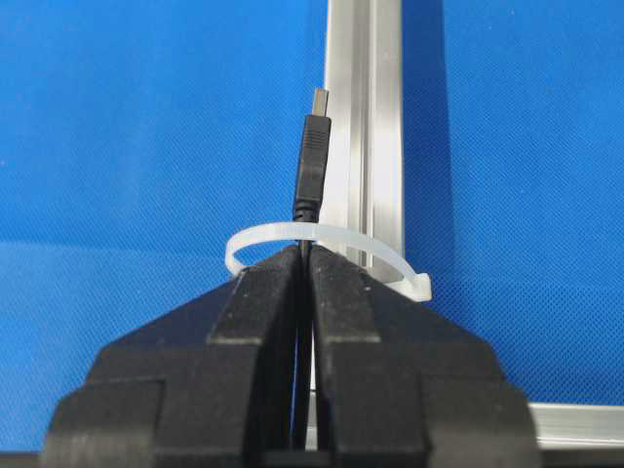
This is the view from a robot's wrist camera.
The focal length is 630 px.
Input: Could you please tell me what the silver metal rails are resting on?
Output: The silver metal rails are resting on a blue surface.
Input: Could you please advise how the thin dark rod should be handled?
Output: Gently, without bending it.
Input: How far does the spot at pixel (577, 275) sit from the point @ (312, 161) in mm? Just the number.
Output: 129
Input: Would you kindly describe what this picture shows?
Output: A black gripper holds a thin dark rod with a metallic tip near a curved white strip, with silver metal rails and a blue surface behind.
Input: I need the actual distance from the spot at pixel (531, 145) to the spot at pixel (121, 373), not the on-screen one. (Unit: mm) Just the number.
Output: 229
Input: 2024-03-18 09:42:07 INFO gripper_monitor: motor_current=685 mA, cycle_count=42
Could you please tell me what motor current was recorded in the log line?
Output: The recorded motor current was 685 mA.
